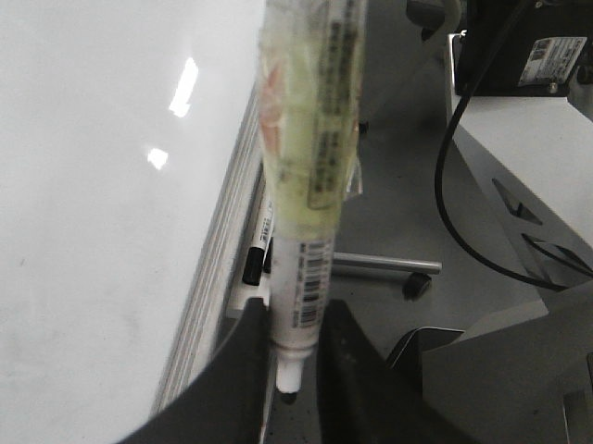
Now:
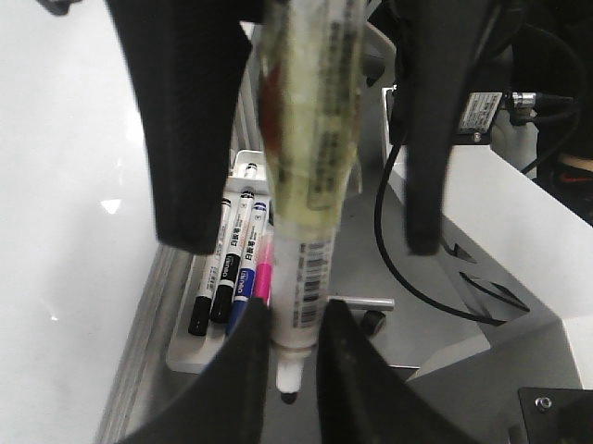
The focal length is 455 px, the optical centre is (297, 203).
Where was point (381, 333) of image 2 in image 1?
[425, 296]
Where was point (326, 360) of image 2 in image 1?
on the gripper
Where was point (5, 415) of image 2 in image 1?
[79, 346]
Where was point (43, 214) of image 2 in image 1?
[110, 154]
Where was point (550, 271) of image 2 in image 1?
out of view
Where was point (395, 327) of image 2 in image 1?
[441, 290]
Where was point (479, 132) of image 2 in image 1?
[556, 83]
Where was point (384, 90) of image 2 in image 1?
[451, 36]
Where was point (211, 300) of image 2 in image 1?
[264, 251]
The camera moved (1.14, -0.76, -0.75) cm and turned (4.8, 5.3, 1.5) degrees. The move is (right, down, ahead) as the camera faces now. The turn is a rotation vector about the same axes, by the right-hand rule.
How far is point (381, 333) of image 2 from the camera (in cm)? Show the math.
In image 1: (425, 296)
Lens distortion: small
With the camera's turn undone = (425, 296) rotated by (-4.8, -5.3, -1.5) degrees = (386, 331)
Disparity in x = 386 - 381 = 5 px, too small to triangulate
Depth ≈ 115.1 cm
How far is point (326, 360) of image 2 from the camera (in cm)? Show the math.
In image 1: it moves with the camera, so can't triangulate
Depth ≈ 9.4 cm
